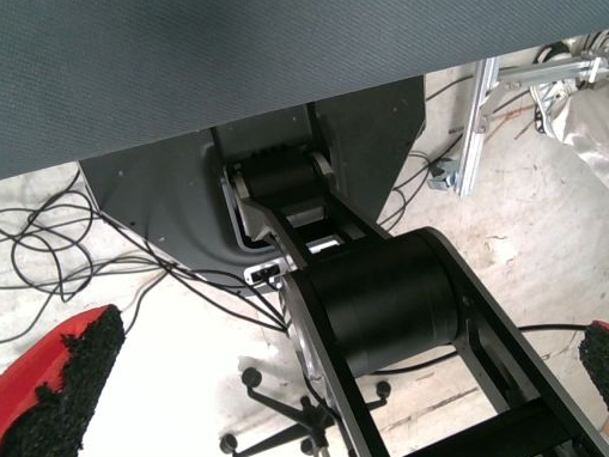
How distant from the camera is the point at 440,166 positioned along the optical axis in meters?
1.435

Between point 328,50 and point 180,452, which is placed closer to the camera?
point 328,50

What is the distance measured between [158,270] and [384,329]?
3.154 feet

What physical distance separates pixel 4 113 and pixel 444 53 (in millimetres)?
129

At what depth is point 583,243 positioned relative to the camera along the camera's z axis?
6.378 ft

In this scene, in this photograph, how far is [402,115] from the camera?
0.896m

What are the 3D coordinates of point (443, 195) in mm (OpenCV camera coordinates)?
(454, -108, 1513)

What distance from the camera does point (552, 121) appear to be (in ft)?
4.833

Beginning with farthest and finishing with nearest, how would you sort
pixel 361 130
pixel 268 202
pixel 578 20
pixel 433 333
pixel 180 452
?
1. pixel 180 452
2. pixel 361 130
3. pixel 268 202
4. pixel 433 333
5. pixel 578 20

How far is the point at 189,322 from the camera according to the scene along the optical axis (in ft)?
4.690

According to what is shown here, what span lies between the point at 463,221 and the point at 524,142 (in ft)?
1.071

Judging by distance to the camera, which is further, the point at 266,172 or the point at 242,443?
the point at 242,443

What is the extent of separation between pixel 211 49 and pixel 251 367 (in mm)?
1630

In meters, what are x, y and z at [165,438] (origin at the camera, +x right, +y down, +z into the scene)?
(-0.514, 0.778, 1.734)

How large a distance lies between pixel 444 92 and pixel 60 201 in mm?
1044

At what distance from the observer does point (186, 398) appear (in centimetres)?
163.7

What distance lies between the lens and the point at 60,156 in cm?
12.8

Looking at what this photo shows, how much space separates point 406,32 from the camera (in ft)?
0.460

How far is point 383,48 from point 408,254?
1.143 ft

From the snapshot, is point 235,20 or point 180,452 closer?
point 235,20

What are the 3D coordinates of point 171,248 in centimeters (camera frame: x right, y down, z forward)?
(-25.1, 3.7, 88.4)

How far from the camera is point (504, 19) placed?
14.9 cm

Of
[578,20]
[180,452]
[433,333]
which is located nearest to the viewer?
[578,20]
